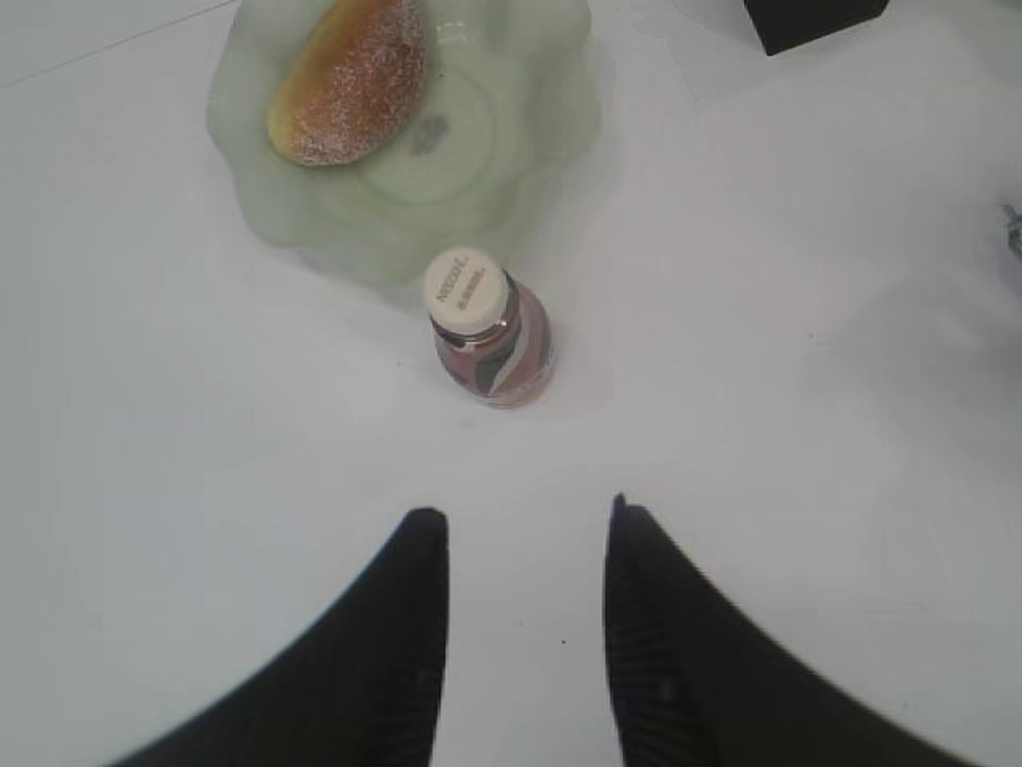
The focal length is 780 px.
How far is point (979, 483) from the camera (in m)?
0.418
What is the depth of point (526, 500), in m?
0.439
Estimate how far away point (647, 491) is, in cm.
43.4
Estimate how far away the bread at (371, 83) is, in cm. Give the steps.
Actual size ~ 8.0 cm
Opposite edges: (281, 83), (423, 83)
Size in pixels = 423 - 281 = 142 px
Distance = focal length * actual size / size in pixels = 780 * 8.0 / 142 = 43.9 cm
